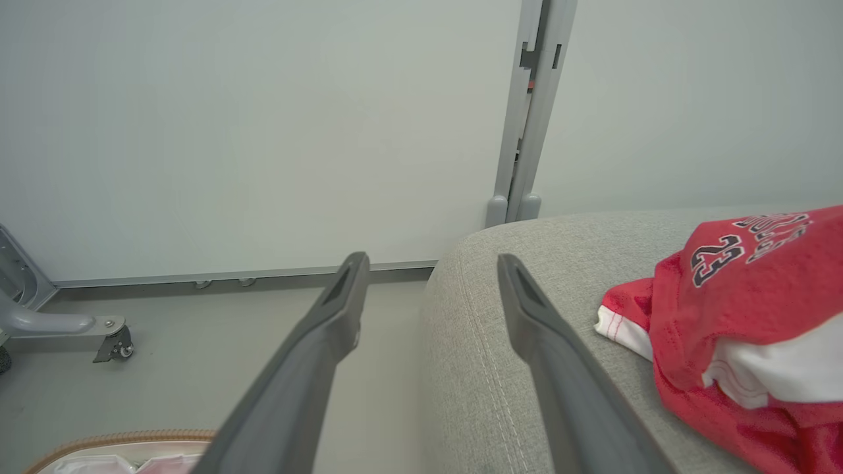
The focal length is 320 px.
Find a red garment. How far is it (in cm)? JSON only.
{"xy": [747, 288], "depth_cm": 14.1}
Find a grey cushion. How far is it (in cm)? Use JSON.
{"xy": [587, 252], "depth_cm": 30.0}
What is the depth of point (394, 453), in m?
0.471
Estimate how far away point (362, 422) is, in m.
0.506
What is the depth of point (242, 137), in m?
0.515
